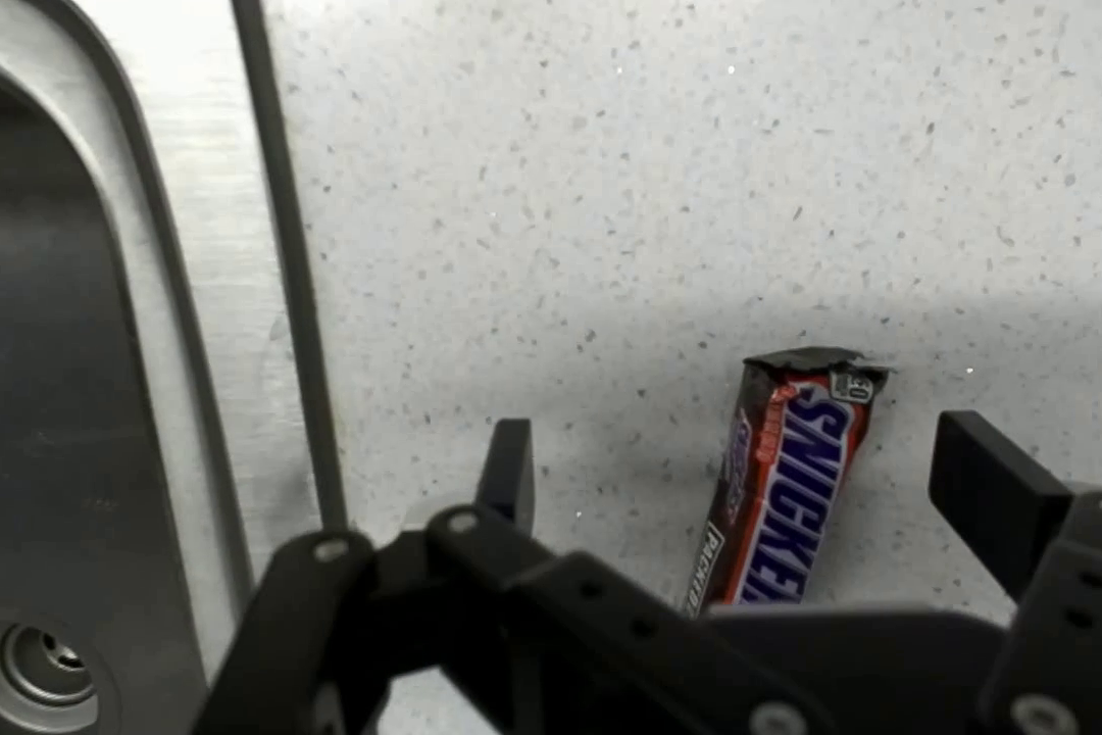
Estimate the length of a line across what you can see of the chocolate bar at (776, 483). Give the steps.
Actual size ≈ 3.2 cm
Endpoints: (720, 469), (836, 498)
Apparent size = √((836 − 720)² + (498 − 469)²) = 120 px
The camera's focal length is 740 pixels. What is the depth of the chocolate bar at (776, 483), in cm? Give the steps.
Depth = focal length × actual size / apparent size = 740 × 3.2 / 120 = 19.7 cm
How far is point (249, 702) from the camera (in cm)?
7.9
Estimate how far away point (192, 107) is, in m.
0.185
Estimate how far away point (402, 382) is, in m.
0.206
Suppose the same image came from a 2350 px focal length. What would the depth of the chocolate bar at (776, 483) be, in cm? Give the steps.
Depth = focal length × actual size / apparent size = 2350 × 3.2 / 120 = 62.7 cm
